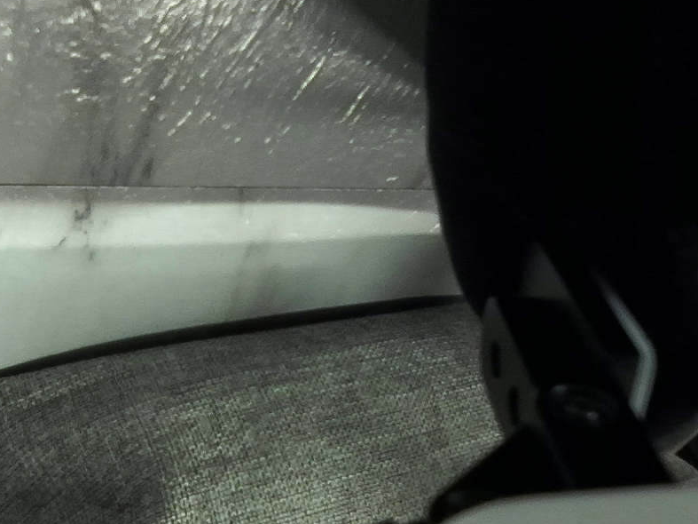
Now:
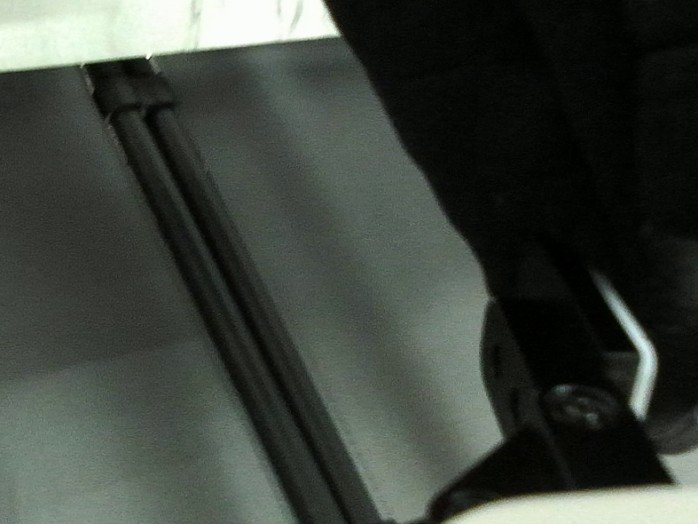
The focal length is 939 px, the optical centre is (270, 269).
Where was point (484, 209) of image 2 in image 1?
moved
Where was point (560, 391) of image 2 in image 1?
on the gripper
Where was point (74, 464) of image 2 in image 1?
out of view
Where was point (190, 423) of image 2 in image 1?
out of view
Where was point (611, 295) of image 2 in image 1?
on the gripper
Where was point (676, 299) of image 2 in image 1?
on the gripper
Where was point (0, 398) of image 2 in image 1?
out of view
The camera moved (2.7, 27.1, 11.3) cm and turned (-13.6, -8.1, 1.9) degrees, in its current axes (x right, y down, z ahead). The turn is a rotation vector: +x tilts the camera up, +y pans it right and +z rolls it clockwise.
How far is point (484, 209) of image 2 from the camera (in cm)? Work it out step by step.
In image 1: it moved, so can't triangulate
Depth: about 15.0 cm
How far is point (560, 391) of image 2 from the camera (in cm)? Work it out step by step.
In image 1: it moves with the camera, so can't triangulate
Depth: about 11.5 cm
